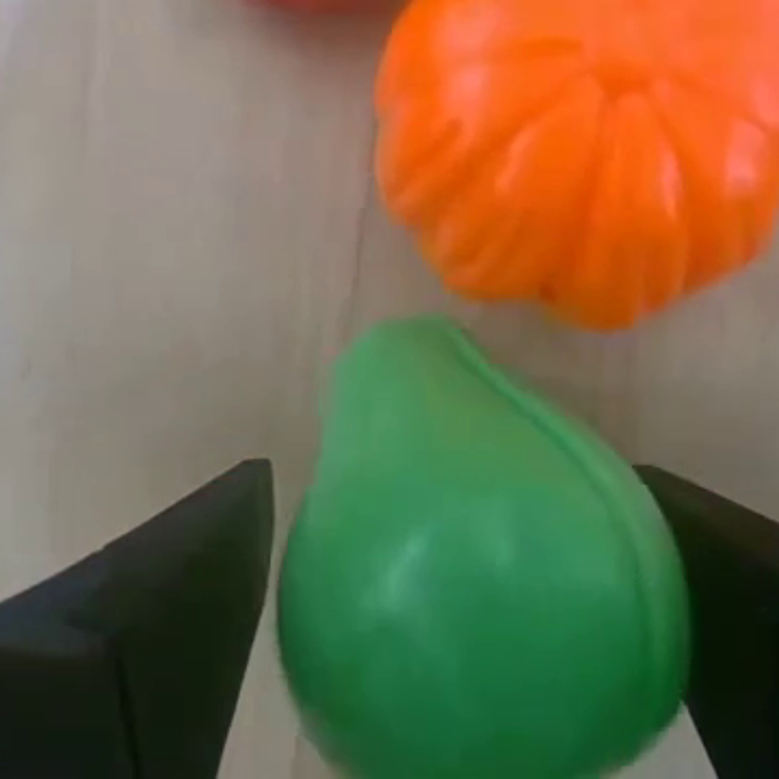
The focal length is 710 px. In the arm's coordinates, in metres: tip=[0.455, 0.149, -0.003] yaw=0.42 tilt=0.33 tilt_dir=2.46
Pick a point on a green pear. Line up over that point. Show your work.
Green pear: at (479, 572)
Spot straight below the gripper: (459, 508)
Offset right in the picture ≈ 0.004 m
Offset up in the picture ≈ 0.002 m
Picture right, in the arm's axes = (cos(yaw), sin(yaw)) = (cos(0.42), sin(0.42)) = (0.913, 0.408)
Picture up, in the arm's axes = (-sin(yaw), cos(yaw)) = (-0.408, 0.913)
Move = offset right * picture right + offset up * picture up = 0.004 * (0.913, 0.408) + 0.002 * (-0.408, 0.913) = (0.003, 0.003) m
Goal = tip + move = (0.455, 0.149) + (0.003, 0.003) = (0.458, 0.152) m
Length of the move = sqrt(0.003^2 + 0.003^2) = 0.004 m
Lined up already (within 0.02 m)? 0.004 < 0.02, so yes
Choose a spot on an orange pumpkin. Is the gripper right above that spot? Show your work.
Orange pumpkin: at (609, 139)
Spot straight below the gripper: (459, 508)
Offset right in the picture ≈ 0.016 m
Offset up in the picture ≈ 0.046 m
Picture right, in the arm's axes = (cos(yaw), sin(yaw)) = (cos(0.42), sin(0.42)) = (0.913, 0.408)
Picture up, in the arm's axes = (-sin(yaw), cos(yaw)) = (-0.408, 0.913)
Move = offset right * picture right + offset up * picture up = 0.016 * (0.913, 0.408) + 0.046 * (-0.408, 0.913) = (-0.004, 0.049) m
Goal = tip + move = (0.455, 0.149) + (-0.004, 0.049) = (0.451, 0.198) m
Length of the move = sqrt((-0.004)^2 + 0.049^2) = 0.049 m
Lined up (within 0.02 m)? 0.049 >= 0.02, so no
